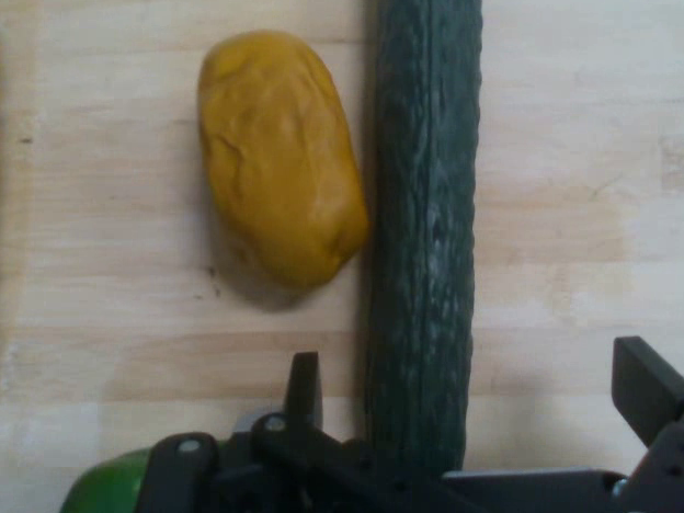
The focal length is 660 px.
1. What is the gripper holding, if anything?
Nothing; its fingers are open
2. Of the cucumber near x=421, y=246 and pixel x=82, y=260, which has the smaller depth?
cucumber near x=421, y=246
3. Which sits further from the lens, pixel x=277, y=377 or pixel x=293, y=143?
pixel x=277, y=377
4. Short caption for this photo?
Potato and cucumber on a wooden surface
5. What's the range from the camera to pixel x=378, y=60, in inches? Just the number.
9.6
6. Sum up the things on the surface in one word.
Vegetables
